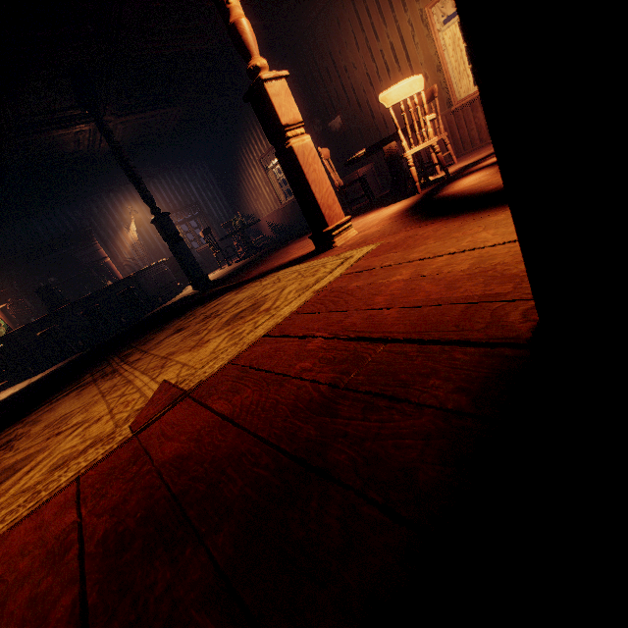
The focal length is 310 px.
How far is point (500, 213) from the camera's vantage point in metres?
1.70

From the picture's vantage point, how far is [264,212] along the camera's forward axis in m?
11.4

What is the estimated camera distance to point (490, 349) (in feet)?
2.52

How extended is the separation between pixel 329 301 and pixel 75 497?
4.26ft

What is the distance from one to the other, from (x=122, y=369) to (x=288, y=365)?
6.39ft

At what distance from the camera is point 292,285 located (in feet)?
7.98

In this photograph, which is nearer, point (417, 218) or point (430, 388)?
point (430, 388)

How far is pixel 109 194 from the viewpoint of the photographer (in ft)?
33.5

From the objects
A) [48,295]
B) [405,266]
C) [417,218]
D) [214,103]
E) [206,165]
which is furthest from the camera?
[206,165]

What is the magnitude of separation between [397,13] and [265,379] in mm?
7371

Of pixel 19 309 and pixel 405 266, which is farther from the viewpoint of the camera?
pixel 19 309

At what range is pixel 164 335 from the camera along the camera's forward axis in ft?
10.0

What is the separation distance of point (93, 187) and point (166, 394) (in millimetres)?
11325

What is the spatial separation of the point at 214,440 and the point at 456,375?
74 centimetres

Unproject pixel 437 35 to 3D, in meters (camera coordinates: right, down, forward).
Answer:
(2.11, -4.76, 5.38)

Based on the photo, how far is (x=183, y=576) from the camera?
60cm

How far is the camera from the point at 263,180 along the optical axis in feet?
34.4

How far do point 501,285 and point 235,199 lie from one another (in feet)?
41.1

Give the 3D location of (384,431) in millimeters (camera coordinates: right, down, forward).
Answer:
(154, 258, 690)

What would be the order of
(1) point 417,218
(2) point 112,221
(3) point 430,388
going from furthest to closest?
(2) point 112,221 > (1) point 417,218 > (3) point 430,388

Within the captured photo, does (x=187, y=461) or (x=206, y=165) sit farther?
(x=206, y=165)

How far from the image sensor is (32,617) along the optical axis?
679 mm

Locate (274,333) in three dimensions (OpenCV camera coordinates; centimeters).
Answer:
(-21, 10, 166)
